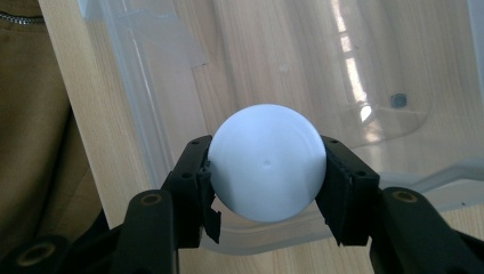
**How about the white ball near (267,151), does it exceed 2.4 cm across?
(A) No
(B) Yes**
B

